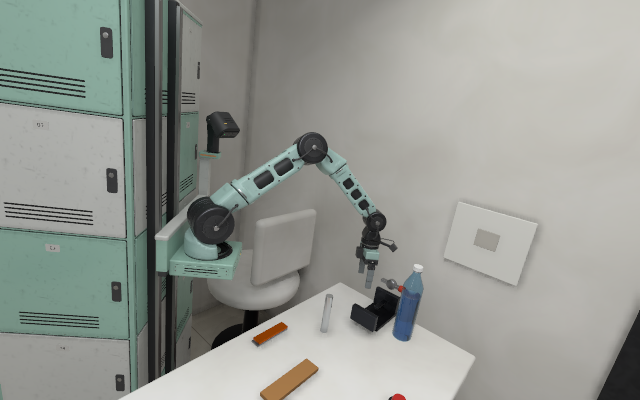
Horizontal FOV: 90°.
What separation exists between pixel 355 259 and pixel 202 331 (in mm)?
1160

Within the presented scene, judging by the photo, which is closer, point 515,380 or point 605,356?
point 605,356

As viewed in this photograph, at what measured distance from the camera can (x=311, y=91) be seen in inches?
67.80

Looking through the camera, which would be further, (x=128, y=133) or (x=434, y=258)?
(x=434, y=258)

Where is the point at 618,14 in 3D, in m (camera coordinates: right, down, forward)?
(0.874, -0.543, 0.941)

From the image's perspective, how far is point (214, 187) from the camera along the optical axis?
6.730 feet

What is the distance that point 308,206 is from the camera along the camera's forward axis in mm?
1841

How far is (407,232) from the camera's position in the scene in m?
1.461

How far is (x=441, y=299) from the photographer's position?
139.7cm

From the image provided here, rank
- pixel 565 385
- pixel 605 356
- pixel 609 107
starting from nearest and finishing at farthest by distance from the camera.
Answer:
pixel 609 107
pixel 605 356
pixel 565 385

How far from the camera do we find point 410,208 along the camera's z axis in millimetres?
1437

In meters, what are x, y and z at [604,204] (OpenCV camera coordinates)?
(0.896, 0.014, 1.012)

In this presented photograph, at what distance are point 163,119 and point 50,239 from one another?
16.15 inches

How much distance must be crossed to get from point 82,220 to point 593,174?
147.2cm

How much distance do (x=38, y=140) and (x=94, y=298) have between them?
41.3 cm

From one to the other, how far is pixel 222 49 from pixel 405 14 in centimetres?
104.0

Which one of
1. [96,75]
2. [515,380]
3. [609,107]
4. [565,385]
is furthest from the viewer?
[515,380]

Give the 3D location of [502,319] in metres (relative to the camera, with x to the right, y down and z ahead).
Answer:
(0.708, 0.464, 1.247)

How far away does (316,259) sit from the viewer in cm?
185.2

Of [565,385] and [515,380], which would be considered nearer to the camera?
[565,385]

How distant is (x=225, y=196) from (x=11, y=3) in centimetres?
59.2

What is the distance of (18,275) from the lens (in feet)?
2.658

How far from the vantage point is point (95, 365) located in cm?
90.2
